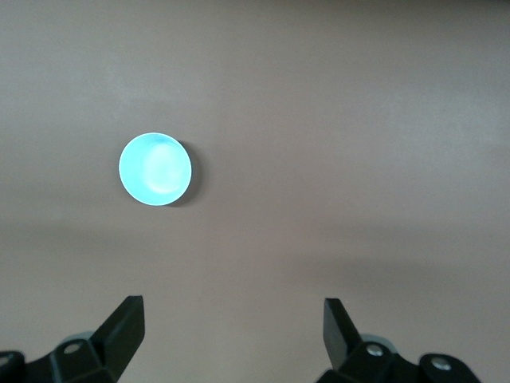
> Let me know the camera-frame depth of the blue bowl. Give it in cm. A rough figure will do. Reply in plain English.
Roughly 54 centimeters.
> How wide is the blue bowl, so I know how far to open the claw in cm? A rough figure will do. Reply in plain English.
That'd be about 12 centimeters.
